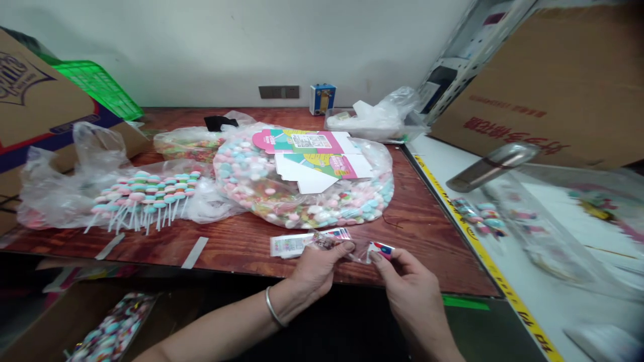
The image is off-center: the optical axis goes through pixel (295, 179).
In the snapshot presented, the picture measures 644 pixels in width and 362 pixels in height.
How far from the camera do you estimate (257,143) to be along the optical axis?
44.3cm

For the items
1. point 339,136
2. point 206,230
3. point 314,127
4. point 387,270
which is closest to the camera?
point 387,270

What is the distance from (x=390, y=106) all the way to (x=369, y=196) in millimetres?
497

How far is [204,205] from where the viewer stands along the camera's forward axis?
1.406 ft

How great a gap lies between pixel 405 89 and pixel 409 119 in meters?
0.17

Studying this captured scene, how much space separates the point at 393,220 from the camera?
414mm

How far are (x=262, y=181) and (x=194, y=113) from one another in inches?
39.39

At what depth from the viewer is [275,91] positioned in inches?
38.97

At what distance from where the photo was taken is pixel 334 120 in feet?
2.11

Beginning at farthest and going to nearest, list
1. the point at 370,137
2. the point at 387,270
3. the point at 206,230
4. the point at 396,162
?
1. the point at 370,137
2. the point at 396,162
3. the point at 206,230
4. the point at 387,270

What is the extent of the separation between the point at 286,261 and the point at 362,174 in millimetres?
344

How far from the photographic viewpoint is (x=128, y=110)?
86.7cm

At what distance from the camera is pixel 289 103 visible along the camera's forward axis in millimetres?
1027

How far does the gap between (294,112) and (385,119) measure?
0.60 meters

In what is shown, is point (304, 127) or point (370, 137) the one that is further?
point (304, 127)

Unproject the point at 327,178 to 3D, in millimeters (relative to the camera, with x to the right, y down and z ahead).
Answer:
(82, -4, 407)

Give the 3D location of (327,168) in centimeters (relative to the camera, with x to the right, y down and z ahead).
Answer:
(8.6, -4.1, 42.9)

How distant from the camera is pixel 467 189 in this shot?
0.47 meters

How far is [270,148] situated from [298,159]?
0.09 m

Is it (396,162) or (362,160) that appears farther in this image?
(396,162)

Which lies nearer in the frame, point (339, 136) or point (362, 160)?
point (362, 160)

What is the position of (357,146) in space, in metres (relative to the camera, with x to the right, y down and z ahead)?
(0.207, -0.148, 0.525)

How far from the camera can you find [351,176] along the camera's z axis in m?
0.43
